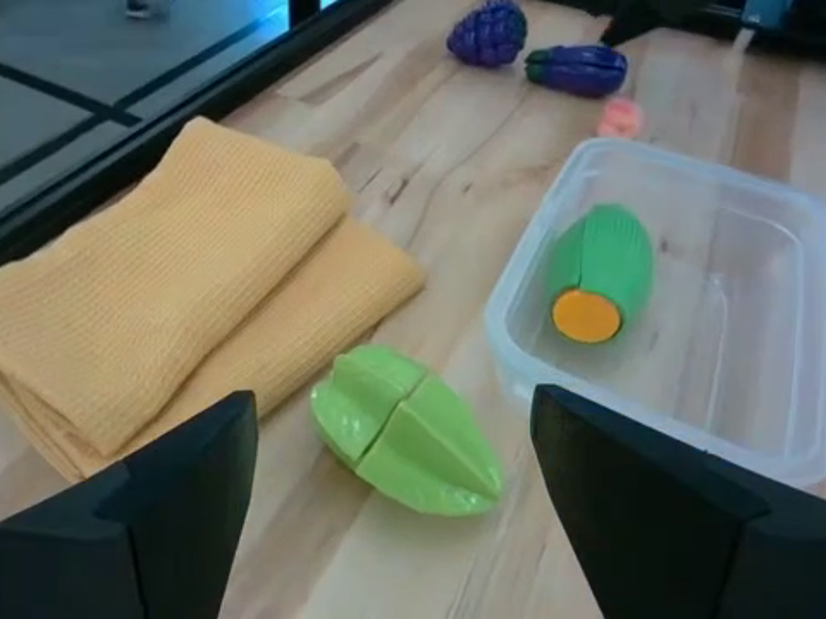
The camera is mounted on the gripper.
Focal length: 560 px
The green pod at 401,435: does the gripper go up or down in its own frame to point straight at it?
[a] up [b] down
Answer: [b] down
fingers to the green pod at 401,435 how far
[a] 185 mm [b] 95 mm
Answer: [b] 95 mm
